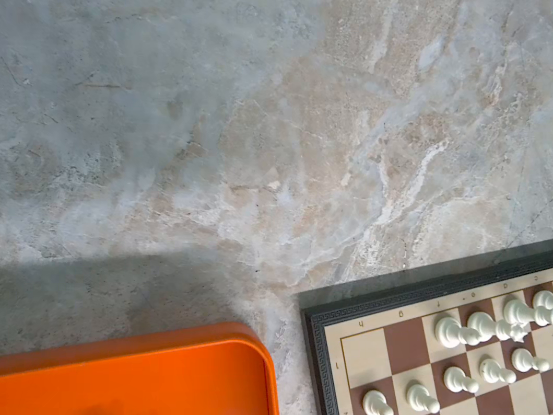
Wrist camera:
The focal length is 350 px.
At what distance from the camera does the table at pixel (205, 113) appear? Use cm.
The depth is 25.6 cm.

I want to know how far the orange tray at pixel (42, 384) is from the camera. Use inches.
8.2 in, roughly.

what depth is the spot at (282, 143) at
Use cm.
Close to 26.0 cm.

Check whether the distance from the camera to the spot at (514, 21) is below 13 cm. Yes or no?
no

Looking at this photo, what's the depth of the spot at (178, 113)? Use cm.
I'd estimate 25.3 cm.

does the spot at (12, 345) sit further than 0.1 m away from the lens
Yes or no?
yes

